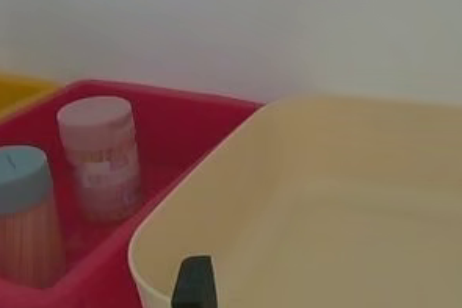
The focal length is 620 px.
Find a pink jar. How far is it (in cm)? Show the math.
Pixel: (94, 125)
Opposite edges: (91, 97), (113, 220)
Size in the image = √((113 − 91)² + (220 − 97)²) = 125 px
Physical size ≈ 8.8 cm
Distance = focal length × physical size ÷ size in the image = 620 × 8.8 ÷ 125 = 43.6 cm
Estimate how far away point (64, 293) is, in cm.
27.3
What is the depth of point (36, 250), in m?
0.359
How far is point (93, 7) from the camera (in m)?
0.498
